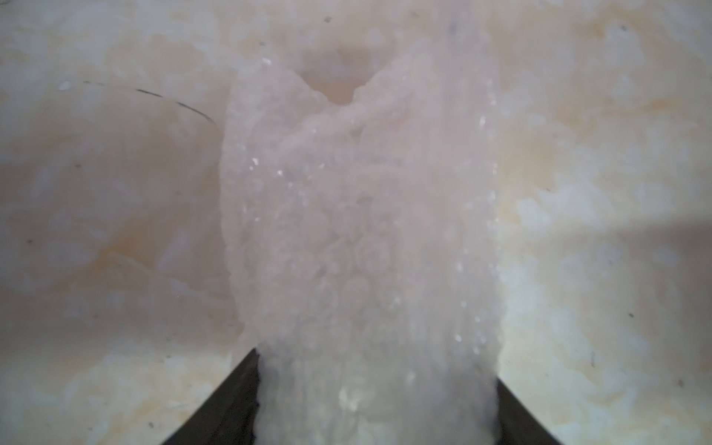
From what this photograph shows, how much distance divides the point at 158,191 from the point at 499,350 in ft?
0.662

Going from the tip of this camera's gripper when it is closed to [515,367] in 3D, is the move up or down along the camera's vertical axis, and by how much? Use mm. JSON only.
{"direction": "down", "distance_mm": 25}

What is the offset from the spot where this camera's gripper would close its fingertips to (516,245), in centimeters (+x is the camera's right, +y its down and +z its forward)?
(8.7, -3.7, 4.4)

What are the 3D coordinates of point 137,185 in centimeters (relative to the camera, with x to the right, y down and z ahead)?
(-12.1, -1.8, 13.6)

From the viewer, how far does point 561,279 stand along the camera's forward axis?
0.139 meters

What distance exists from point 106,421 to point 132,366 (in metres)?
0.028

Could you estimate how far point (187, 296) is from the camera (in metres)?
0.133

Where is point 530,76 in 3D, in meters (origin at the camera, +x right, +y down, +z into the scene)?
(0.099, -0.078, 0.144)

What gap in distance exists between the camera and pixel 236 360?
0.132 meters

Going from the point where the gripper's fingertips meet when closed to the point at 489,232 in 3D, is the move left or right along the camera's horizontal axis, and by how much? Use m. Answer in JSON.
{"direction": "right", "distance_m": 0.072}

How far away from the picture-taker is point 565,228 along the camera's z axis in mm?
140

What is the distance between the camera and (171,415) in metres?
0.129

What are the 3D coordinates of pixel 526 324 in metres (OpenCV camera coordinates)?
(0.092, 0.054, 0.137)

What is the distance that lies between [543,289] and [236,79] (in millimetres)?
204

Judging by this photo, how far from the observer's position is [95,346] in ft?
0.426

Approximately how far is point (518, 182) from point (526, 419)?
0.114 meters

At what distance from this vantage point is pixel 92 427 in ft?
0.417

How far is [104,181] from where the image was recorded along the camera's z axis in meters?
0.135

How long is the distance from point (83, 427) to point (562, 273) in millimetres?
264

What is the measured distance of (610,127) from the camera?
144 mm

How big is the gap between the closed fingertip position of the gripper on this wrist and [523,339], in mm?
99

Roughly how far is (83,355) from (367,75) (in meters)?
0.206
